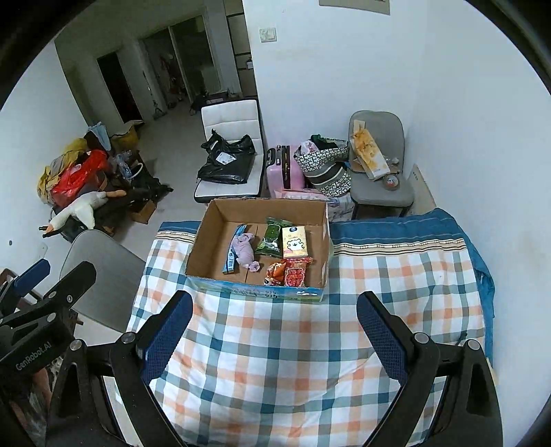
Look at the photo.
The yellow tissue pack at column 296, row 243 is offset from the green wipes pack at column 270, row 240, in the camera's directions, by 7 centimetres to the right, 1 centimetre down and 2 centimetres back.
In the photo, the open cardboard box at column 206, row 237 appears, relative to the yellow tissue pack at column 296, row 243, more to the left.
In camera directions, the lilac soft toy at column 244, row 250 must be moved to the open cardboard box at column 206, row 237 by 11 centimetres to the left, 4 centimetres up and 1 centimetre forward.
